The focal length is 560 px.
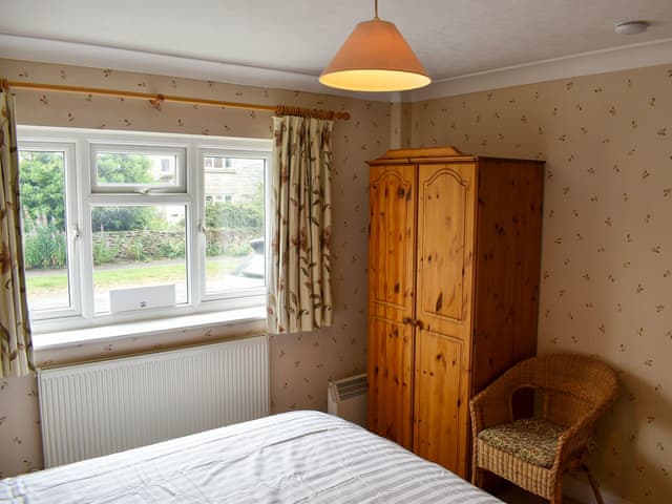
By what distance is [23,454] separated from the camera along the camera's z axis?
295cm

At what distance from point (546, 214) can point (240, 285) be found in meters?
2.02

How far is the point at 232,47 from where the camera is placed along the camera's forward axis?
298 centimetres

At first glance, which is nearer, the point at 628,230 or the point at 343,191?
the point at 628,230

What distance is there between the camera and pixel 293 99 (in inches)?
147

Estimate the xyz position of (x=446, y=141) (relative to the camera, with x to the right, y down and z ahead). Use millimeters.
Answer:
(781, -781, 3980)

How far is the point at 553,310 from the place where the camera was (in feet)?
11.1

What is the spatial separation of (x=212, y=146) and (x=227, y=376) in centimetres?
146

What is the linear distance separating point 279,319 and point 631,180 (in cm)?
218

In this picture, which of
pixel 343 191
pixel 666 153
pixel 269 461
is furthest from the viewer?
pixel 343 191

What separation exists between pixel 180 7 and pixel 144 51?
0.88 m

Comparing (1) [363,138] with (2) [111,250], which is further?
(1) [363,138]

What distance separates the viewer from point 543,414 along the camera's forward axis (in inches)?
132

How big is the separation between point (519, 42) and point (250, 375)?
248cm

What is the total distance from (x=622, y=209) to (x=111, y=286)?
2.93 metres

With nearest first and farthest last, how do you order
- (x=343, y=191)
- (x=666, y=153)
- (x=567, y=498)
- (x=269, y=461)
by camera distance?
1. (x=269, y=461)
2. (x=666, y=153)
3. (x=567, y=498)
4. (x=343, y=191)

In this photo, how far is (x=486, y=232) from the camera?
3.11m

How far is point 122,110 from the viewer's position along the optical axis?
3.15 metres

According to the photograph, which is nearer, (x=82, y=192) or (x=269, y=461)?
(x=269, y=461)

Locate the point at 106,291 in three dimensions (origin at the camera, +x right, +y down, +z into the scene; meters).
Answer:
(-1.37, 0.23, 3.36)

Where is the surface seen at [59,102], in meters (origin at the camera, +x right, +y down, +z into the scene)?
(-1.46, -0.79, 2.98)

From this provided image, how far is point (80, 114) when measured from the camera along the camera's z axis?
3.04m

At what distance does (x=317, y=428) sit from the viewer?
2.55 meters
